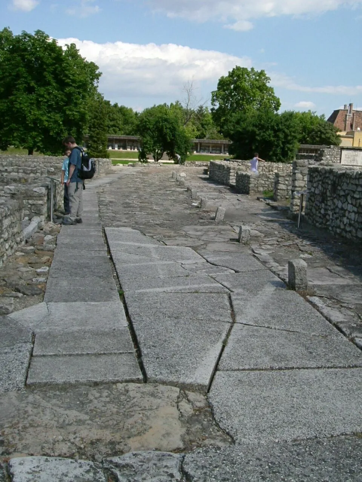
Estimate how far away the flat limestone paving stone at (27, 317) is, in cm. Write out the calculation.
Edges: (8, 317), (46, 304)
True span across the view ≈ 36.5 cm
Span in the image = √((46 − 8)² + (317 − 304)²) = 40 px
Focal length ≈ 500 px
Distance = focal length × true span / span in the image = 500 × 36.5 / 40 = 456.2 cm
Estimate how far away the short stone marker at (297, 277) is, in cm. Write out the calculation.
Edges: (297, 258), (297, 292)
True span across the view ≈ 37.0 cm
Span in the image = 292 − 258 = 34 px
Distance = focal length × true span / span in the image = 500 × 37.0 / 34 = 544.1 cm
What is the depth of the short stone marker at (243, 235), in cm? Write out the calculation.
Edges: (245, 226), (243, 244)
True span across the view ≈ 31.1 cm
Span in the image = √((245 − 243)² + (244 − 226)²) = 18 px
Distance = focal length × true span / span in the image = 500 × 31.1 / 18 = 863.9 cm
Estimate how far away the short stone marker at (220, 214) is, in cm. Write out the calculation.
Edges: (221, 206), (217, 222)
True span across the view ≈ 36.7 cm
Span in the image = √((221 − 217)² + (222 − 206)²) = 16 px
Distance = focal length × true span / span in the image = 500 × 36.7 / 16 = 1146.9 cm
